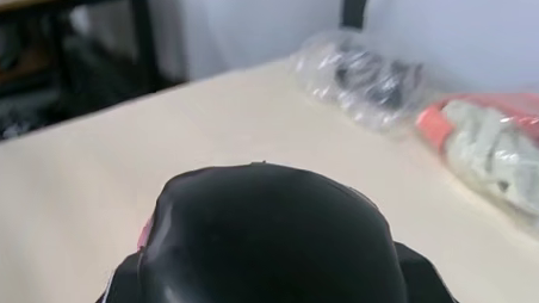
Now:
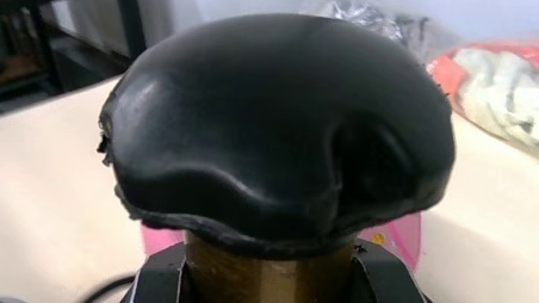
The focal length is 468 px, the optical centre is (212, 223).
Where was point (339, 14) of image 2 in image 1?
[337, 58]
